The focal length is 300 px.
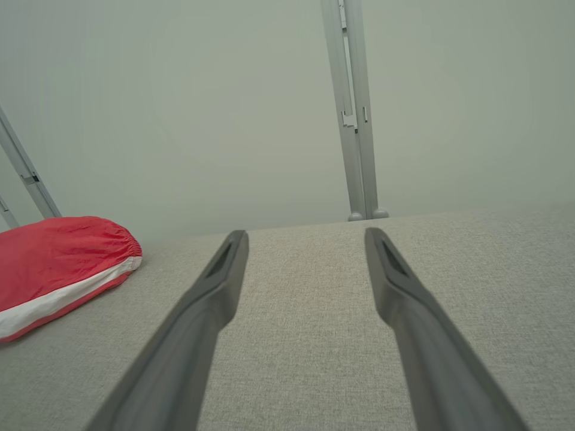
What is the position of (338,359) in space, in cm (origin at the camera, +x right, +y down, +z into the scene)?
(4.3, 12.2, 24.8)

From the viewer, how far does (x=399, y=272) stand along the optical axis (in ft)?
0.283

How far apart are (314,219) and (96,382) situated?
0.605 metres

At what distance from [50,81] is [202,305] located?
1009mm

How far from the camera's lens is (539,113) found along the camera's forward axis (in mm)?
599

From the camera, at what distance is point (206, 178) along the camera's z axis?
82.0 centimetres

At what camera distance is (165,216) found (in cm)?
90.5

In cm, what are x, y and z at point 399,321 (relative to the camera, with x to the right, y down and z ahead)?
(3.0, 2.8, 7.8)

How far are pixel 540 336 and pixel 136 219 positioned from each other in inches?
38.50

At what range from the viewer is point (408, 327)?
73 mm

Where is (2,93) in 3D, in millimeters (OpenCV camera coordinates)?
(-815, -349, 826)

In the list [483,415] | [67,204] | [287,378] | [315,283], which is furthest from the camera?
[67,204]

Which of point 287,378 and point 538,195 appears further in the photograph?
point 538,195

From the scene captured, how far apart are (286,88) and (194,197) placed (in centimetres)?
39.7

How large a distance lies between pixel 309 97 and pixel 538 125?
0.503 metres

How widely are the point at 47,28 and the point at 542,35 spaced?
3.667 ft

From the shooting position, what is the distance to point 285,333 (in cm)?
28.3

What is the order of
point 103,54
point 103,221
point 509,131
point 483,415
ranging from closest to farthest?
1. point 483,415
2. point 103,221
3. point 509,131
4. point 103,54

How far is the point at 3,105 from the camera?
2.757ft

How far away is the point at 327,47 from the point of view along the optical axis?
624 millimetres

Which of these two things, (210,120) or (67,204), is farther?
(67,204)

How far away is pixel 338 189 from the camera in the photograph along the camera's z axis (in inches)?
29.94

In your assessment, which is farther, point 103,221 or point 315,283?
point 103,221
